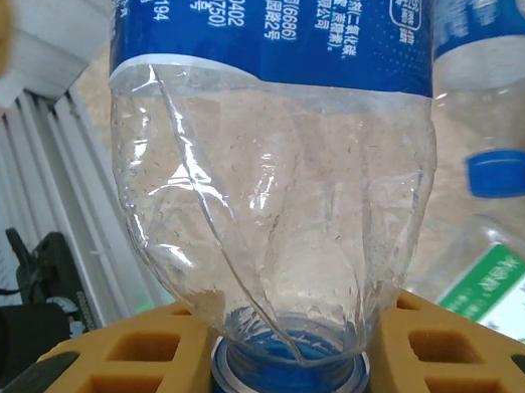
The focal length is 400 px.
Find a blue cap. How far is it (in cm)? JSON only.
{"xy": [501, 173], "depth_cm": 18.6}
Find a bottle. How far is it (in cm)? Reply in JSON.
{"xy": [273, 135], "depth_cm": 5.8}
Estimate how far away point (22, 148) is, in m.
0.475
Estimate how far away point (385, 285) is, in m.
0.066
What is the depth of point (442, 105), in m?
0.250
